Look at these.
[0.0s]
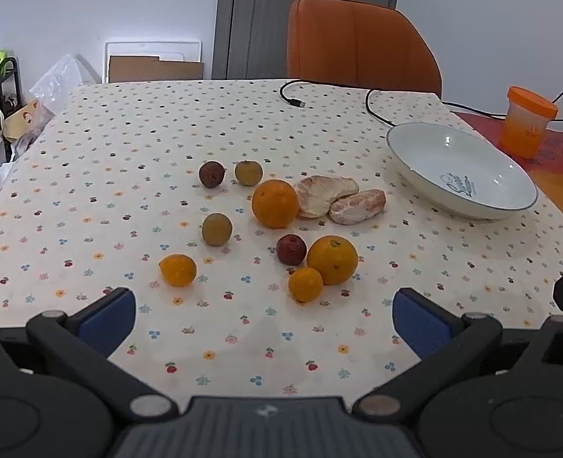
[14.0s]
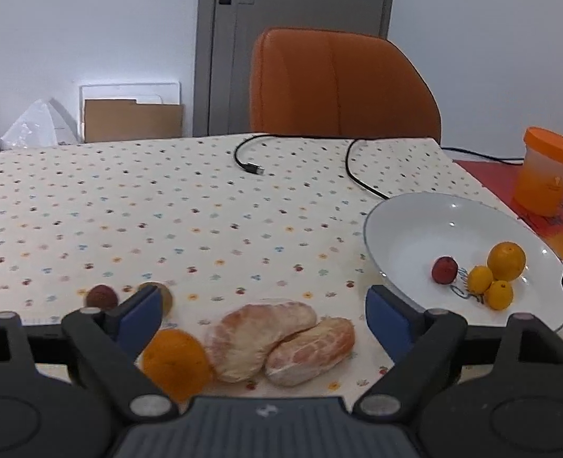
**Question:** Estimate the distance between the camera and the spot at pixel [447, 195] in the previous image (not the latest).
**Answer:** 0.378 metres

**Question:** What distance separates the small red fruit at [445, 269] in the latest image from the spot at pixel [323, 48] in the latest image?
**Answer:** 0.556 metres

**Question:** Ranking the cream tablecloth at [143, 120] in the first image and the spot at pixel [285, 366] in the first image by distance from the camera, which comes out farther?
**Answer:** The cream tablecloth at [143, 120] in the first image

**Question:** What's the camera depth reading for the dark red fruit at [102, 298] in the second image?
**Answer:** 0.249 metres

